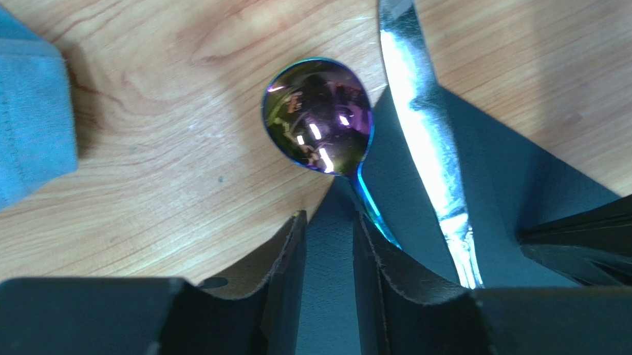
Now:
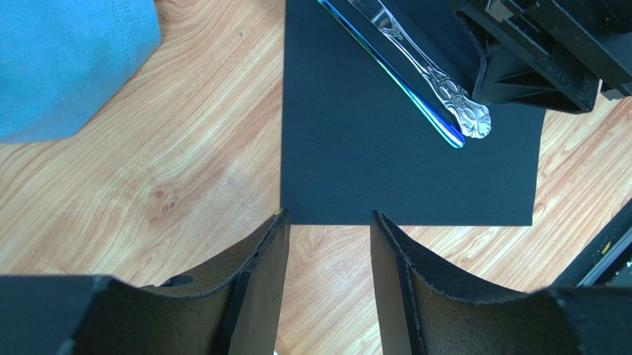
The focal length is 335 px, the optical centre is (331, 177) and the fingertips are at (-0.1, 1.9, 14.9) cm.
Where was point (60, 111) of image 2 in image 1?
out of view
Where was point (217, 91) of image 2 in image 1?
[161, 243]
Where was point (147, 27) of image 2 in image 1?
[49, 156]
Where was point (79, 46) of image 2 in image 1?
out of view
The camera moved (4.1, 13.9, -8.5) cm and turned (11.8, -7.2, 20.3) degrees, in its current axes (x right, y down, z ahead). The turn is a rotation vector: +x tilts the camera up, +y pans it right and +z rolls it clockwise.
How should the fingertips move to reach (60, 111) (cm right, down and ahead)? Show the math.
In image 1: out of view, so can't triangulate
Depth by eye ≈ 19.8 cm
Right of the camera ≈ -16.3 cm
Down from the camera ≈ -3.9 cm
From the fingertips = (right, down, depth) − fingertips = (-16.3, -3.9, 19.8) − (-0.1, 1.9, 14.9) = (-16.2, -5.8, 4.9) cm
Between the fingers? no
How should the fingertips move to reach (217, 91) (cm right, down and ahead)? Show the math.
In image 1: (161, 243)
Lens distortion: small
Corrected for the turn = (161, 243) rotated by (-11.8, 7.2, -20.3) degrees = (245, 363)
Parallax in y = 363 − 91 = 272 px
Pixels from centre = 363 − 177 = 186 px
Depth = (focal length × move down − pixels from centre × move ahead) / parallax = (335 × 13.9 − 186 × (-8.5)) / 272 = (4656.5 − (-1581)) / 272 = 6237.5 / 272 = 22.9 cm
Right of the camera = (x − centre x) × depth / focal length = (217 − 331) × 22.9 / 335 = -7.8 cm
Down from the camera = (y − centre y) × depth / focal length = (91 − 177) × 22.9 / 335 = -5.9 cm
From the fingertips = (right, down, depth) − fingertips = (-7.8, -5.9, 22.9) − (-0.1, 1.9, 14.9) = (-7.7, -7.8, 8.0) cm
Between the fingers? no
